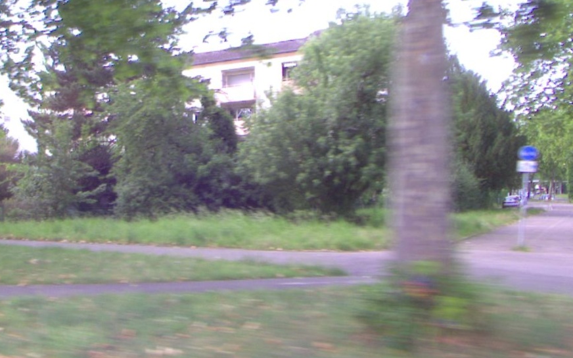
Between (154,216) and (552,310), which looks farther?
(154,216)

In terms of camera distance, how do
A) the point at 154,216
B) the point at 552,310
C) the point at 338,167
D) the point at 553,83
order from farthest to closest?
the point at 553,83 → the point at 154,216 → the point at 338,167 → the point at 552,310

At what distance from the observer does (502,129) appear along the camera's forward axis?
5095 cm

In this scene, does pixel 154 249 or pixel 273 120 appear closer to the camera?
pixel 154 249

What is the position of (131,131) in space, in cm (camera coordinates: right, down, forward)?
(-712, -216, 2911)

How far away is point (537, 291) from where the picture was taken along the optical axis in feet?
37.4

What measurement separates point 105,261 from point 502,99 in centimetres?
4098

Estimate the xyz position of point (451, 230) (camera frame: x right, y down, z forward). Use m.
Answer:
(1.43, 0.44, 6.10)

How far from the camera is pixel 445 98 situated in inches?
242

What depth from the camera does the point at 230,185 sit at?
90.1 feet

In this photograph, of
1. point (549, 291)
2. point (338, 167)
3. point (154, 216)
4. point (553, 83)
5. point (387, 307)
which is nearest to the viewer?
point (387, 307)

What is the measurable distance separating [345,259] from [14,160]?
3616cm

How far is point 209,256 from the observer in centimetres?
1492

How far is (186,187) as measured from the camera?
28.3 m

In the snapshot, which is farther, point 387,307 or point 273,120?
point 273,120

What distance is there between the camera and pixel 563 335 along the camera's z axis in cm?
678

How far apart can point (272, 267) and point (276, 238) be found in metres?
4.53

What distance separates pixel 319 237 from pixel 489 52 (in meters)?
8.67

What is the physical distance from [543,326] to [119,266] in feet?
27.2

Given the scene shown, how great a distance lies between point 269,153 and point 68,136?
9820 mm

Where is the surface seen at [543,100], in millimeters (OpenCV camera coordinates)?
(16244, -4807, 45749)

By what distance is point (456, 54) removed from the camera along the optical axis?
20.3 ft

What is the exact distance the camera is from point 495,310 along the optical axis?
5.88 m
